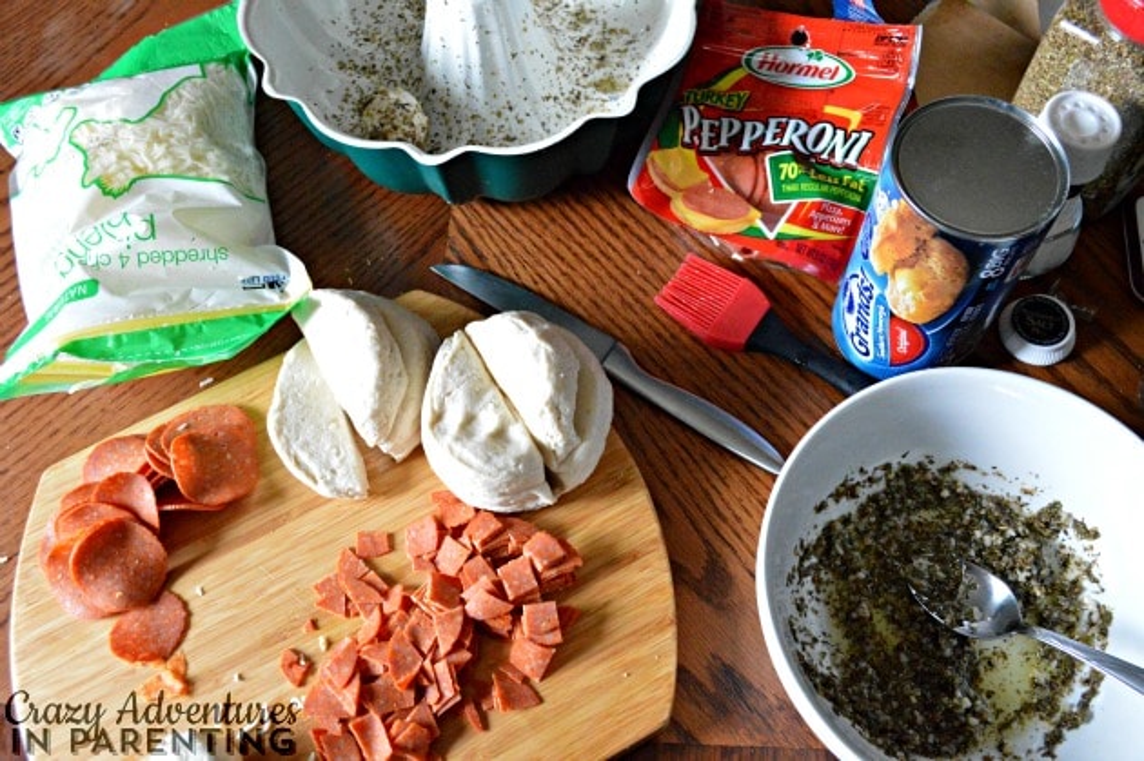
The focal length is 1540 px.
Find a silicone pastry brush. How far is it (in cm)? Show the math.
Position in the image: (745, 320)
Opposite edges: (670, 280), (867, 385)
Size in pixels = √((867 − 670)² + (385 − 280)²) = 223 px
Real size ≈ 10.3 cm
Depth = focal length × real size / size in pixels = 1540 × 10.3 / 223 = 71.1 cm
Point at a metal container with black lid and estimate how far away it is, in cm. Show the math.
Position in the image: (946, 231)
Opposite edges: (870, 373), (1015, 108)
Size in pixels = √((1015 − 870)² + (373 − 108)²) = 302 px
Real size ≈ 12.0 cm
Depth = focal length × real size / size in pixels = 1540 × 12.0 / 302 = 61.2 cm
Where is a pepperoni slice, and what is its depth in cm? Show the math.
Position in the image: (118, 565)
Opposite edges: (69, 558), (166, 573)
Size in pixels = √((166 − 69)² + (573 − 558)²) = 98 px
Real size ≈ 4.2 cm
Depth = focal length × real size / size in pixels = 1540 × 4.2 / 98 = 66.0 cm
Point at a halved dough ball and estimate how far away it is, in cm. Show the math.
Position in the image: (514, 413)
Opposite edges: (485, 507), (543, 320)
Size in pixels = √((543 − 485)² + (507 − 320)²) = 196 px
Real size ≈ 8.4 cm
Depth = focal length × real size / size in pixels = 1540 × 8.4 / 196 = 66.0 cm
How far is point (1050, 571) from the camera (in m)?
0.664
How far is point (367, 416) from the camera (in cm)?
67.0
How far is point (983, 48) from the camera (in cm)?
75.4
